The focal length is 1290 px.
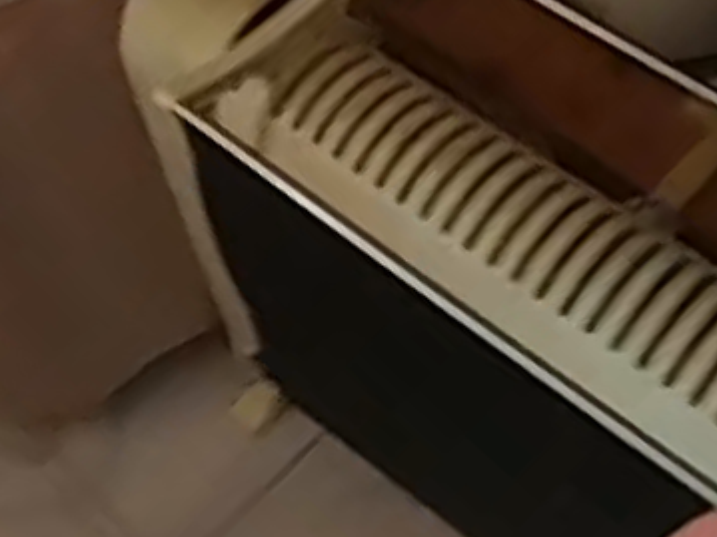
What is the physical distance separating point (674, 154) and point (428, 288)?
0.977 feet

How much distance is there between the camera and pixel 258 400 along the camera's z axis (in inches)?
54.61

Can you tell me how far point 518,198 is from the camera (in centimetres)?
84.5

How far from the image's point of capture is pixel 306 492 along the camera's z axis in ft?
4.425

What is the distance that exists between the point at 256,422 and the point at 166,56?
51.6 centimetres

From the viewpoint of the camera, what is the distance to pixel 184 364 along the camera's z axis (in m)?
1.441

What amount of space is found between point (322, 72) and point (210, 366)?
621 mm

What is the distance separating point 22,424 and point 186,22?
59.7cm

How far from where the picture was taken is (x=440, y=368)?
1.062 metres

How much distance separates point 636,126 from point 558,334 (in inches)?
9.98

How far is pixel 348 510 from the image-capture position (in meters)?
1.336

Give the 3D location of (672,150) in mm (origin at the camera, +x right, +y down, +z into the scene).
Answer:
(235, -88, 953)

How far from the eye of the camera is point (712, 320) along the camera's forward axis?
0.791 meters

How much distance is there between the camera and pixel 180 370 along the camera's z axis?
1.436 metres

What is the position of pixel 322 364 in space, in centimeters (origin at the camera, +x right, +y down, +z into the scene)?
(-3.1, 8.5, 117.0)

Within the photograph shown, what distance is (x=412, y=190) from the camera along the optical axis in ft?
2.804

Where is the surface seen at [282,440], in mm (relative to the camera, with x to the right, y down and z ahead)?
(-78, 178, 1370)

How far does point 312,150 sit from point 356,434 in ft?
1.666
